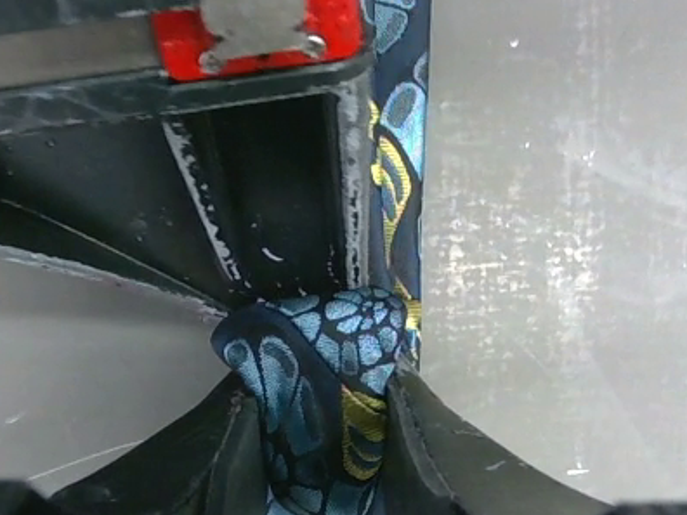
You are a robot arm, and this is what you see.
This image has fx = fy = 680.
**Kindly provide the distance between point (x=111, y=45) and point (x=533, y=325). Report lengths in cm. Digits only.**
12.0

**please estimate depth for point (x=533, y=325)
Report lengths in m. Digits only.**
0.159

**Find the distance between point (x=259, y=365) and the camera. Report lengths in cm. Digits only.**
12.3

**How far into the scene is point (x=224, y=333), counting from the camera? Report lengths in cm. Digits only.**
12.5

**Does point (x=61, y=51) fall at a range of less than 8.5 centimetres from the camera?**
Yes.

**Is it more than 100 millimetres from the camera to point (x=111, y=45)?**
No.

